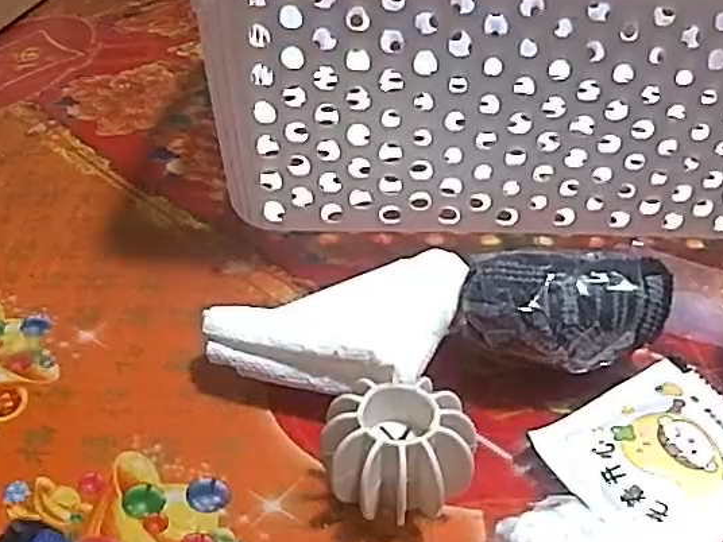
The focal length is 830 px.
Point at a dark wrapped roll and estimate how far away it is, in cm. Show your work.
Position in the image: (564, 308)
Edges: (458, 310), (669, 314)
Size in the image = √((669 - 458)² + (314 - 310)²) = 211 px
Actual size ≈ 6.9 cm
Depth = focal length · actual size / size in the image = 830 · 6.9 / 211 = 27.1 cm
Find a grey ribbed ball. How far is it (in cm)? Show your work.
Position in the image: (397, 446)
Edges: (379, 383), (421, 519)
Size in the image = √((421 - 379)² + (519 - 383)²) = 142 px
Actual size ≈ 4.0 cm
Depth = focal length · actual size / size in the image = 830 · 4.0 / 142 = 23.4 cm
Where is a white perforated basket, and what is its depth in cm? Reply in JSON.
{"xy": [546, 84], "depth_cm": 27.8}
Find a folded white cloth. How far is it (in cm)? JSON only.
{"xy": [333, 330], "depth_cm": 25.6}
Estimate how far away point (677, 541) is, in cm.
22.0
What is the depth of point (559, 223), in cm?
32.9
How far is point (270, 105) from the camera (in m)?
0.294
